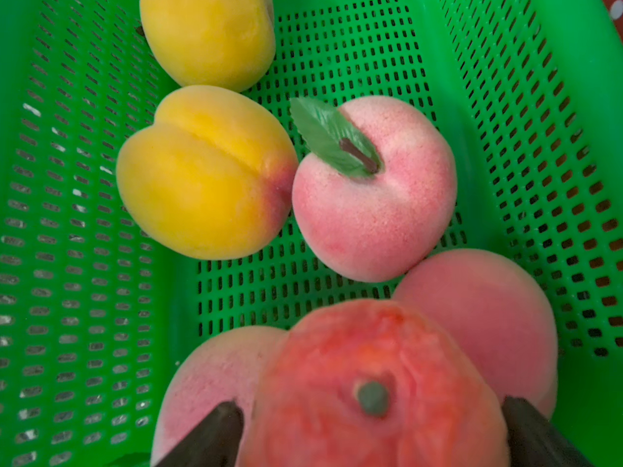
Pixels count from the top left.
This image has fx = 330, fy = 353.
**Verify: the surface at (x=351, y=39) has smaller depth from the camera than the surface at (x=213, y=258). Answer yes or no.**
no

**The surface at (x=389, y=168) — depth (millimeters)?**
134 millimetres

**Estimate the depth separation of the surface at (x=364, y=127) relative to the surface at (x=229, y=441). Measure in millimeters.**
46 millimetres

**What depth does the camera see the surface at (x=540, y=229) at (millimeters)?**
146 millimetres

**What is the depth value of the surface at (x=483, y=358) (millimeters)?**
106 millimetres

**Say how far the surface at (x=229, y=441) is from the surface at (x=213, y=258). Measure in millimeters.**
93 millimetres

